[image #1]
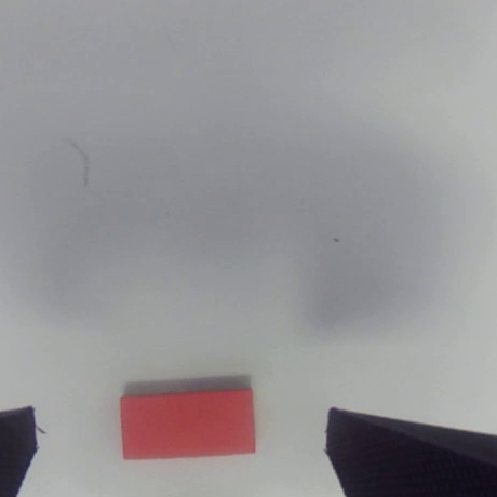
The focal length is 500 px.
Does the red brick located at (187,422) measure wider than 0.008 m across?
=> yes
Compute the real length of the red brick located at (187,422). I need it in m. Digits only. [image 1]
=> 0.041
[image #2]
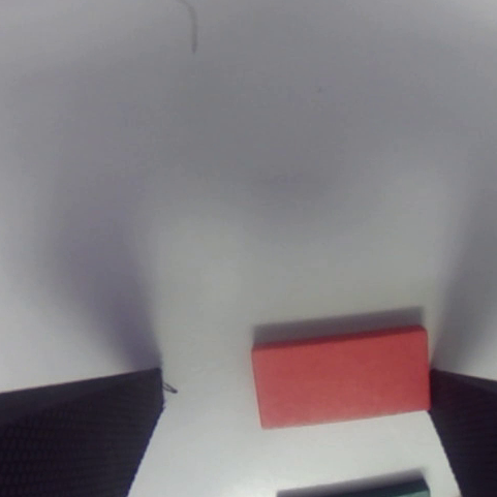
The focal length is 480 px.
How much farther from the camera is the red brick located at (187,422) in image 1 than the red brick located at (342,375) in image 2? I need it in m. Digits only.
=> 0.046
